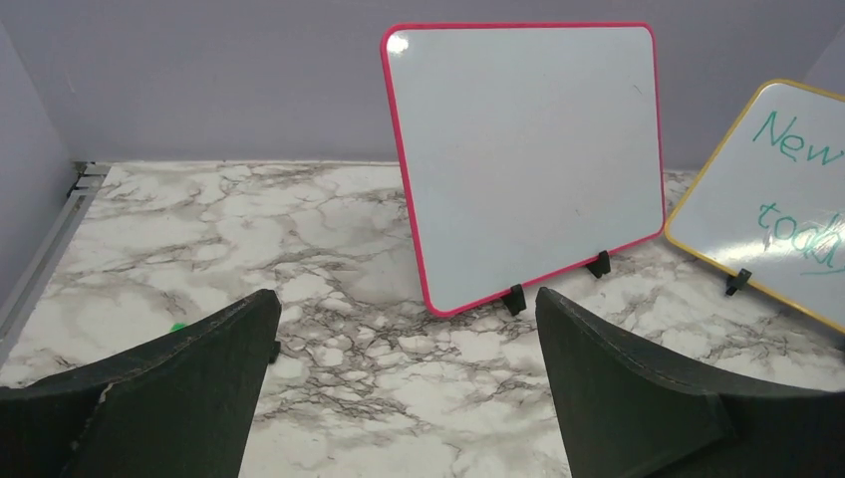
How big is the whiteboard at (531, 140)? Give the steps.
Physical span ≈ 29.2 cm
Edges: (513, 25), (553, 272)
Apparent span = √((553 - 513)² + (272 - 25)²) = 250 px
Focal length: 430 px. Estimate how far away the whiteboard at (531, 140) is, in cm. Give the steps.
Distance = focal length × physical span / apparent span = 430 × 29.2 / 250 = 50.2 cm
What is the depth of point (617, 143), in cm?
57.6
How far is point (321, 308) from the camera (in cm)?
48.3
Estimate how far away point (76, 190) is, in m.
0.576
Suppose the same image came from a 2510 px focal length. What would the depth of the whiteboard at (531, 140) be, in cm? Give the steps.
Distance = focal length × physical span / apparent span = 2510 × 29.2 / 250 = 293.2 cm
